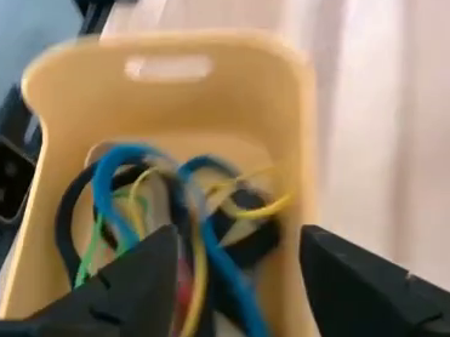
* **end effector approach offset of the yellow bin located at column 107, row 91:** 126 millimeters.
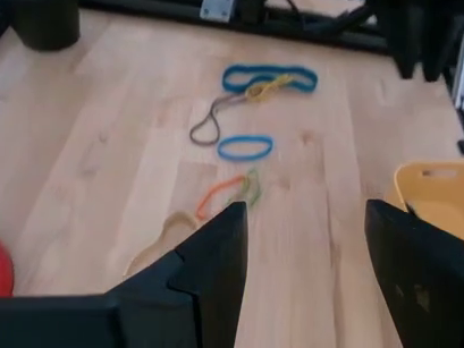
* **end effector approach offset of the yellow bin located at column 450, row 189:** 312 millimeters.
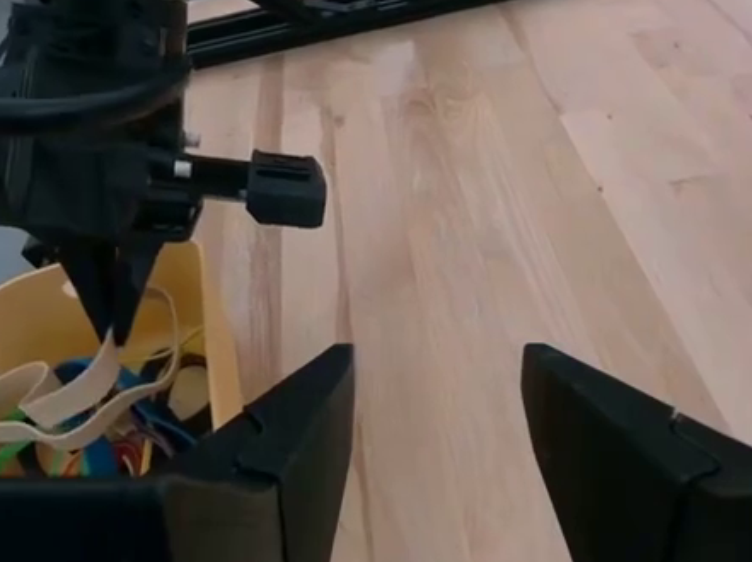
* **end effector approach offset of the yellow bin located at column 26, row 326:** 195 millimeters.
